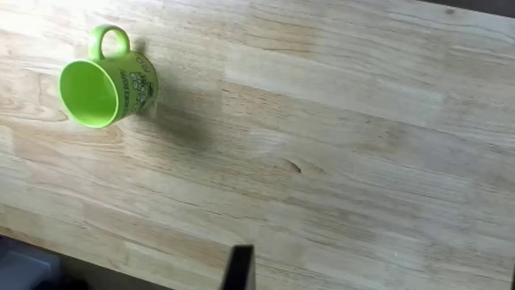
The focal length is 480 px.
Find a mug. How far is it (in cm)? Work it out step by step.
Position in the image: (135, 86)
Edges: (69, 115), (141, 53)
Apparent size = sqrt((141 - 69)^2 + (115 - 53)^2) = 95 px
Physical size ≈ 12.4 cm
Depth = focal length * physical size / apparent size = 480 * 12.4 / 95 = 62.7 cm
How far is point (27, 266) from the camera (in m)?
1.805
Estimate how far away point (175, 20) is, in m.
0.624
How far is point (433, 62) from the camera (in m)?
0.560
